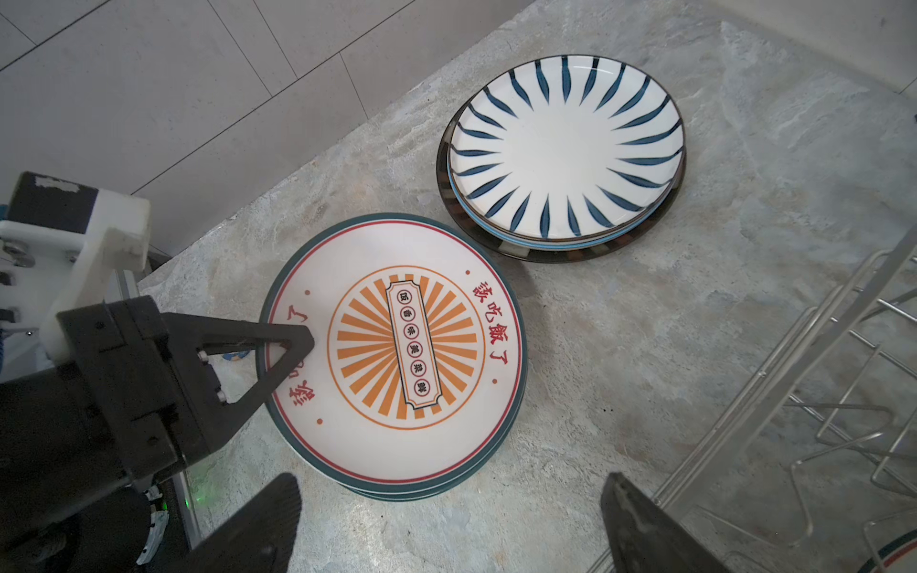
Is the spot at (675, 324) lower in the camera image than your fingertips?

no

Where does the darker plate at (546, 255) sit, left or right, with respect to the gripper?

right

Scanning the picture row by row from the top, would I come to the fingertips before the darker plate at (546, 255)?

no

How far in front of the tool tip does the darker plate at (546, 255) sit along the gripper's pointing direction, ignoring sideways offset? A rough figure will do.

0.20 meters

